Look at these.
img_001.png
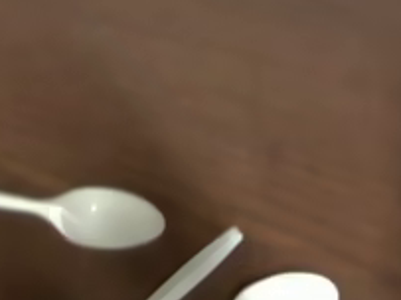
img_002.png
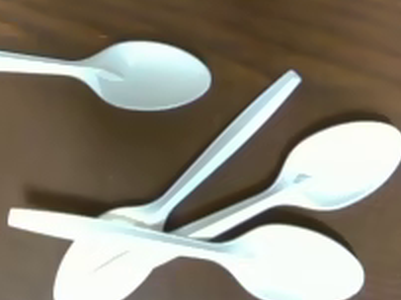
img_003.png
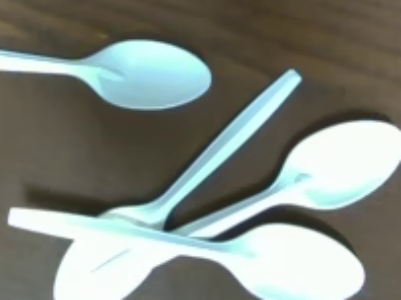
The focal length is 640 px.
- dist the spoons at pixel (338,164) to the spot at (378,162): 19 millimeters
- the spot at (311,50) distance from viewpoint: 351 millimeters
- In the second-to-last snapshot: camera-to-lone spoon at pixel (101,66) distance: 330 millimeters
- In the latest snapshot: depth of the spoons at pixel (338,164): 333 millimeters
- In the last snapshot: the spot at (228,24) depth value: 349 millimeters
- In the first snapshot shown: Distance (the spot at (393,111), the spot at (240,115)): 110 millimeters
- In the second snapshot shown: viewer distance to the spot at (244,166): 335 millimeters
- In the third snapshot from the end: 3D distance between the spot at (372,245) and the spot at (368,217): 18 millimeters
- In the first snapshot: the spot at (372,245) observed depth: 399 millimeters
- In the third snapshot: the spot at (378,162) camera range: 334 millimeters
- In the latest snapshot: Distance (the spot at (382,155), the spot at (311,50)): 65 millimeters
